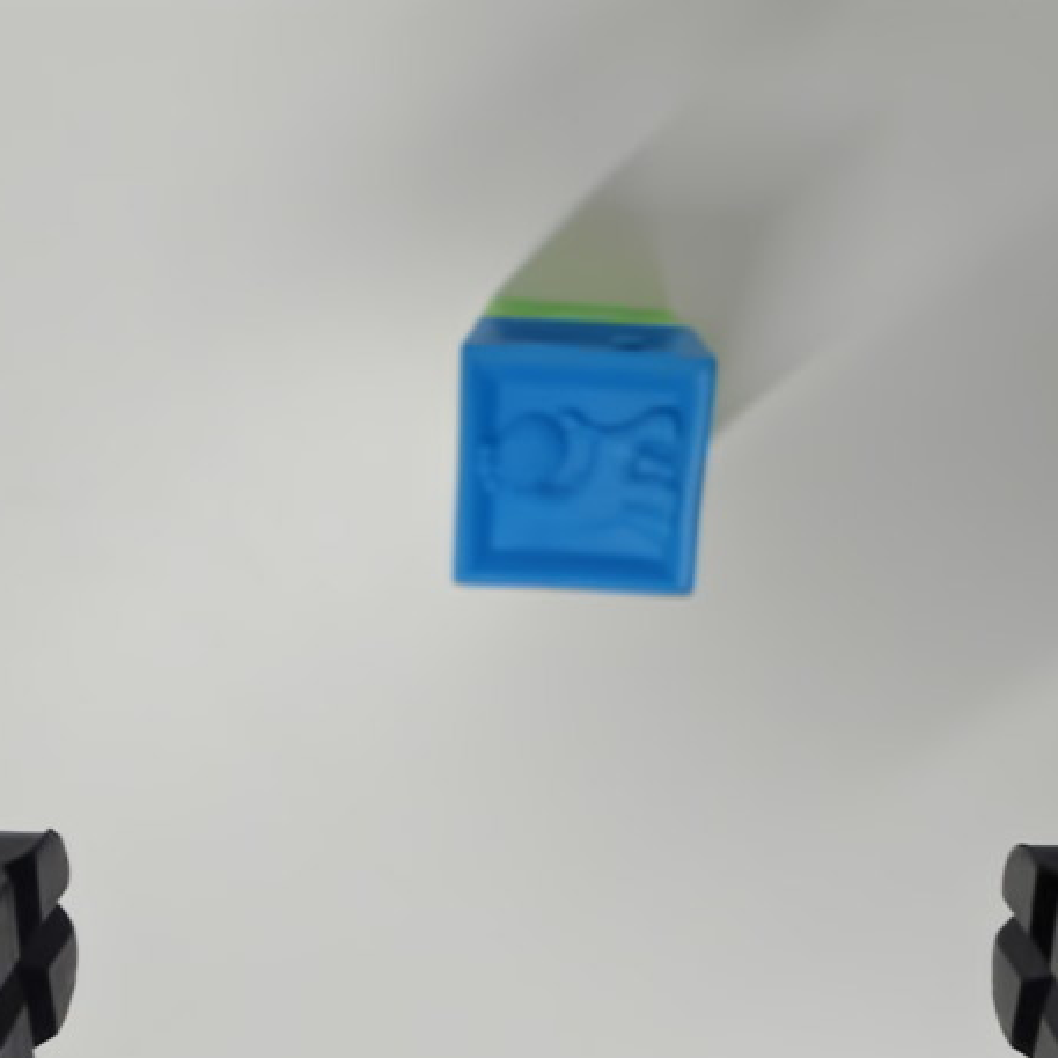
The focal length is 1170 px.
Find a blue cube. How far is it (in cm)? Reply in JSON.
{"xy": [584, 422], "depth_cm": 25.3}
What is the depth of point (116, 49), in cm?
32.5
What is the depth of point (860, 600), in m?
0.372
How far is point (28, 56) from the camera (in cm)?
32.6
